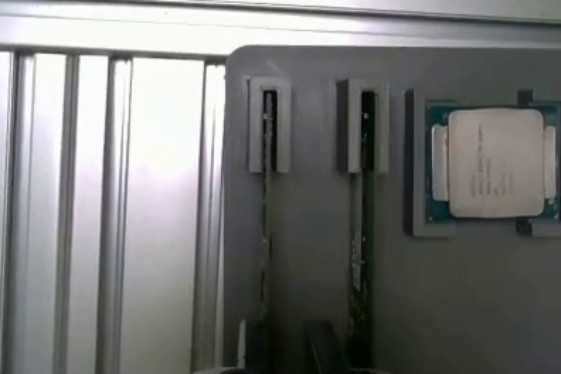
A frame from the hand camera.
So how far away from us is the square processor in this picture in cm? A rough figure will do.
21

What would you say the width of the square processor is in cm? A rough figure will do.
5

